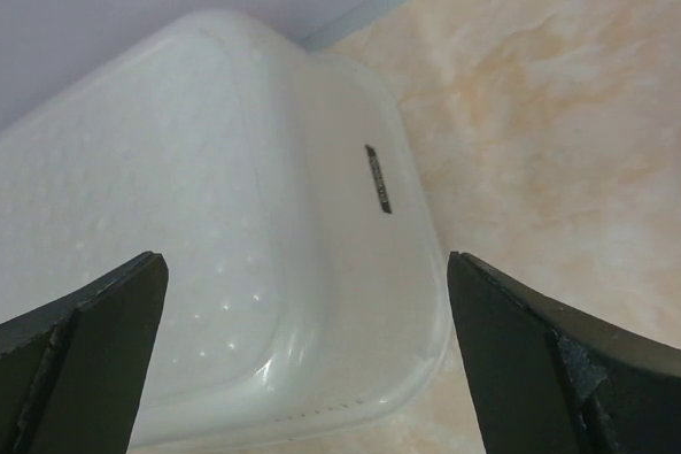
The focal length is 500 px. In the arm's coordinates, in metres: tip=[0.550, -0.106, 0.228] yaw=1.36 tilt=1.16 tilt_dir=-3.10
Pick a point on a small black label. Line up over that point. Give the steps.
Small black label: pixel (372, 153)
Where the gripper would land: (459, 294)
Gap right in the image ≈ -0.038 m
Gap up in the image ≈ 0.088 m
Image right, in the arm's axes = (cos(yaw), sin(yaw)) = (cos(1.36), sin(1.36)) = (0.209, 0.978)
Image up, in the arm's axes = (-sin(yaw), cos(yaw)) = (-0.978, 0.209)
Move = gap right × image right + gap up × image up = -0.038 × (0.209, 0.978) + 0.088 × (-0.978, 0.209) = (-0.094, -0.019) m
New position = tip + move = (0.550, -0.106) + (-0.094, -0.019) = (0.456, -0.125) m
Distance to move = √((-0.094)² + (-0.019)²) = 0.096 m
Lined up before the move (within 0.02 m)? 0.096 ≥ 0.02, so no
